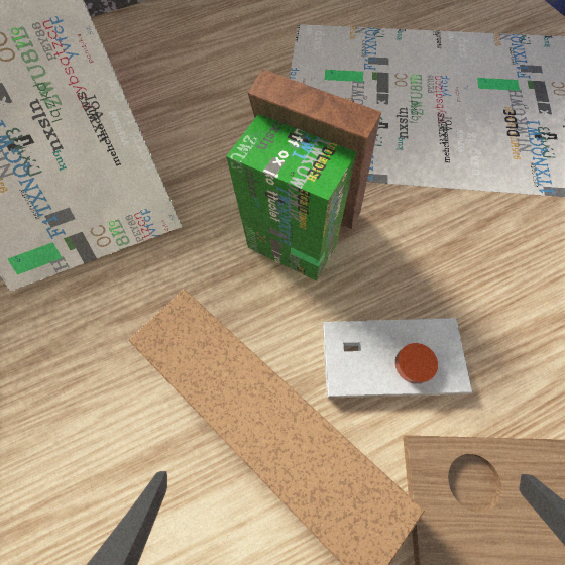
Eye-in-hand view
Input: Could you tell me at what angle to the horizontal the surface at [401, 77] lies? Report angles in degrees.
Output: 0
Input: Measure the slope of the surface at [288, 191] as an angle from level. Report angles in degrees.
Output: 90
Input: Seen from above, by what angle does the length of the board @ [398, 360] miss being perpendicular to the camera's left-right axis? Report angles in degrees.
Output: 87
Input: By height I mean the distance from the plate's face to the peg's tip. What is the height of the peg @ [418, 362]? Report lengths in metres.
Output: 0.009
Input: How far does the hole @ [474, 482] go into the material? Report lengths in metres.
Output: 0.007
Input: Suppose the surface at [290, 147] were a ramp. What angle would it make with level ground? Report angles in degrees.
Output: 0
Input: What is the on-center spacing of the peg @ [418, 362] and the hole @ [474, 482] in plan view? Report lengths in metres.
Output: 0.076
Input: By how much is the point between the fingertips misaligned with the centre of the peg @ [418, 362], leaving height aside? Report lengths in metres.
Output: 0.089
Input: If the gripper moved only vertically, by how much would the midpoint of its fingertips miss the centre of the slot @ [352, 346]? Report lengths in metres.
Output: 0.075
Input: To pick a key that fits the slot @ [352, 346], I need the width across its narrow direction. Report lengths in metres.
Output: 0.006
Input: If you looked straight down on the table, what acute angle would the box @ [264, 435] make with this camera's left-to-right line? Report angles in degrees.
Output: 42
